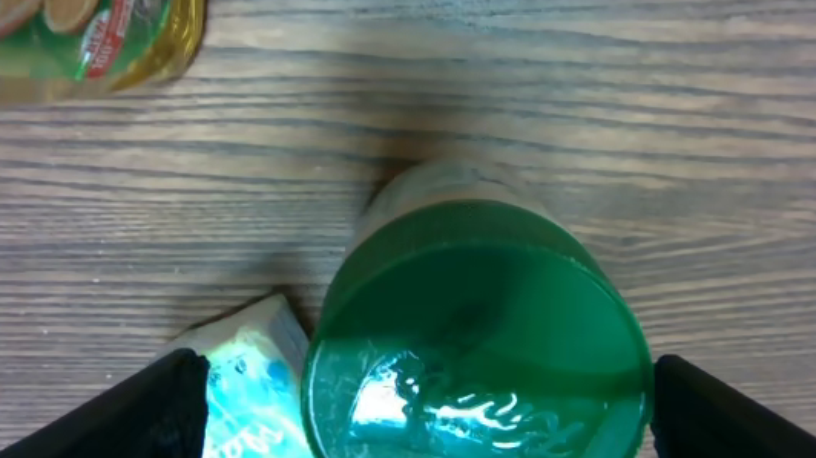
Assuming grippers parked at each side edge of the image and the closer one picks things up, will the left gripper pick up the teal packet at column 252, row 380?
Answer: yes
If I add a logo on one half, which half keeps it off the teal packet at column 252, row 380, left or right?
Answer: right
